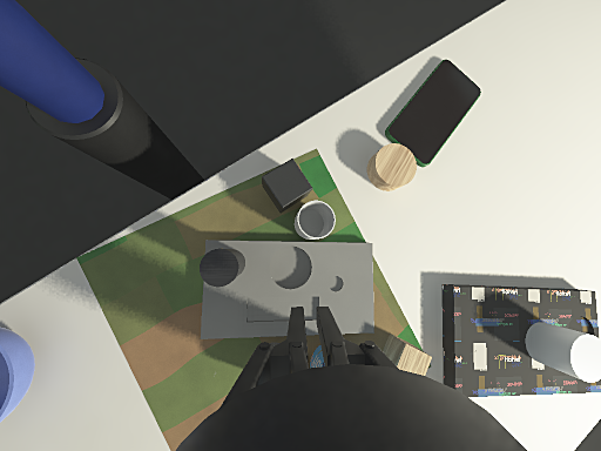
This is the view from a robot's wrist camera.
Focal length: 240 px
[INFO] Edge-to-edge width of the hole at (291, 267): 5 cm
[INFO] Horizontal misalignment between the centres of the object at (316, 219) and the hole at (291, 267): 6 cm
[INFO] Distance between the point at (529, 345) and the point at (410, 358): 16 cm
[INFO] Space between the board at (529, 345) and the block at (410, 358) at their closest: 4 cm
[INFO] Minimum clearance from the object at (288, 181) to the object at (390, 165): 8 cm
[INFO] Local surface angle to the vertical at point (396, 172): 90°
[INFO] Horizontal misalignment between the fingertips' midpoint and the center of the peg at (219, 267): 7 cm
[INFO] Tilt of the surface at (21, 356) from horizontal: 81°
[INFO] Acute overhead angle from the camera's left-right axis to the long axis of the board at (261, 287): 1°
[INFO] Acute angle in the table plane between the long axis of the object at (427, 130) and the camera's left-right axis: 51°
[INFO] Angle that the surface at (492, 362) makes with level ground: 0°
